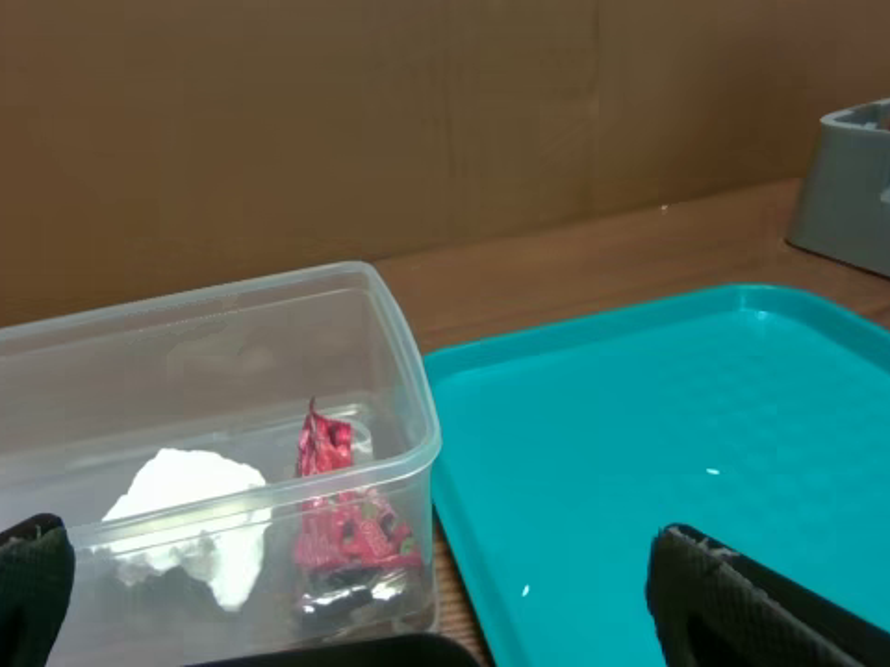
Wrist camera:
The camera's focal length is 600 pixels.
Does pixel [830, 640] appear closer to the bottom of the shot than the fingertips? Yes.
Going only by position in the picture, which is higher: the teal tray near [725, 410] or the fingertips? The teal tray near [725, 410].
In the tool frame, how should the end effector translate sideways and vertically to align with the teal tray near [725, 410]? Right: 8.3in, then down: 4.7in.
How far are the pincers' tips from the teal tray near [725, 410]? 13.0in.
